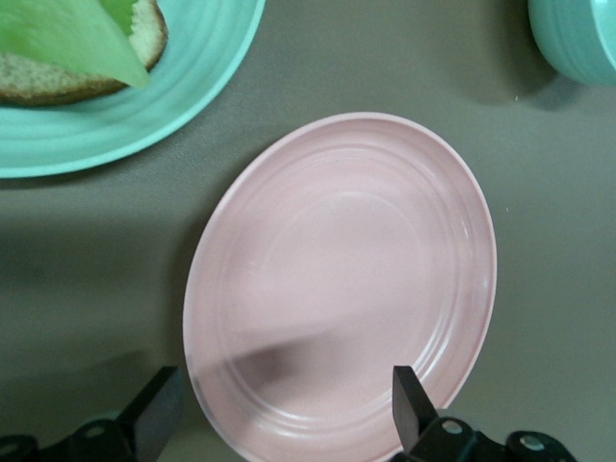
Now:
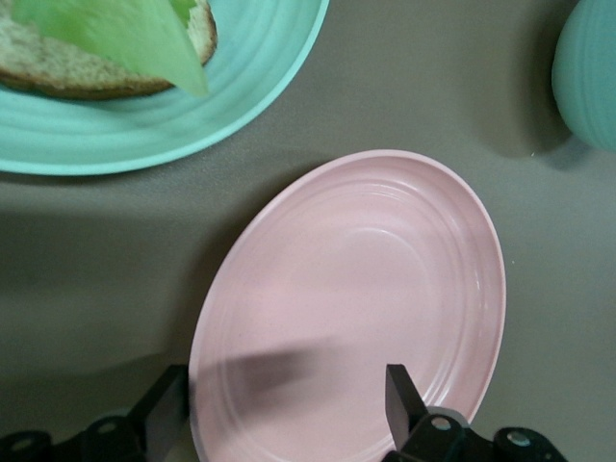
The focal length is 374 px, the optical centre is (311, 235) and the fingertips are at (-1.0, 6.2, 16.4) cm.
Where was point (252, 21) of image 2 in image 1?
[202, 7]
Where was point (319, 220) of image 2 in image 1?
[295, 191]
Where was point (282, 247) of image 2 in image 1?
[262, 220]
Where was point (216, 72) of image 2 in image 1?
[174, 61]
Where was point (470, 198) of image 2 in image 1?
[447, 153]
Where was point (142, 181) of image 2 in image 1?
[122, 173]
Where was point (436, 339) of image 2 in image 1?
[431, 297]
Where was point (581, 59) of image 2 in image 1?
out of view
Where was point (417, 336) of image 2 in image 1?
[411, 297]
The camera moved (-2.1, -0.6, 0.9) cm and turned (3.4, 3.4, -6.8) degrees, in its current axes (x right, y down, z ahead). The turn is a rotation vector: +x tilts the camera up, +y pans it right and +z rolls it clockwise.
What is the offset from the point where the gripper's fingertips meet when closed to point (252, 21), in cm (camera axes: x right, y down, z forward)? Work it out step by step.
Same point in image 1: (202, 7)
Lens distortion: small
With the camera's turn undone = (202, 7) rotated by (-3.4, -3.4, 6.8) degrees = (208, 21)
Parallax in x = 208 − 252 = -44 px
Pixels from centre = 208 − 311 = -103 px
Depth = (focal length × move right − pixels from centre × move ahead) ÷ parallax = (374 × (-2.1) − (-103) × 0.9) ÷ (-44) = (-785.4 − (-92.7)) ÷ (-44) = -692.7 ÷ (-44) = 15.7 cm
Right of the camera = (x − centre x) × depth ÷ focal length = (252 − 311) × 15.7 ÷ 374 = -2.5 cm
Down from the camera = (y − centre y) × depth ÷ focal length = (21 − 235) × 15.7 ÷ 374 = -9.0 cm
From the fingertips = (right, down, depth) − fingertips = (-2.5, -9.0, 15.7) − (-1.0, 6.2, 16.4) = (-1.5, -15.2, -0.7) cm
Would closing now pinch that exact spot? no
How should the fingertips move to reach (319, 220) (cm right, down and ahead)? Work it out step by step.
Same point in image 1: (295, 191)
Lens distortion: small
With the camera's turn undone = (295, 191) rotated by (-3.4, -3.4, 6.8) degrees = (277, 210)
Parallax in x = 277 − 319 = -42 px
Pixels from centre = 277 − 311 = -34 px
Depth = (focal length × move right − pixels from centre × move ahead) ÷ parallax = (374 × (-2.1) − (-34) × 0.9) ÷ (-42) = (-785.4 − (-30.6)) ÷ (-42) = -754.8 ÷ (-42) = 18.0 cm
Right of the camera = (x − centre x) × depth ÷ focal length = (319 − 311) × 18.0 ÷ 374 = 0.4 cm
Down from the camera = (y − centre y) × depth ÷ focal length = (220 − 235) × 18.0 ÷ 374 = -0.7 cm
From the fingertips = (right, down, depth) − fingertips = (0.4, -0.7, 18.0) − (-1.0, 6.2, 16.4) = (1.4, -6.9, 1.6) cm
Would closing now pinch that exact spot? no
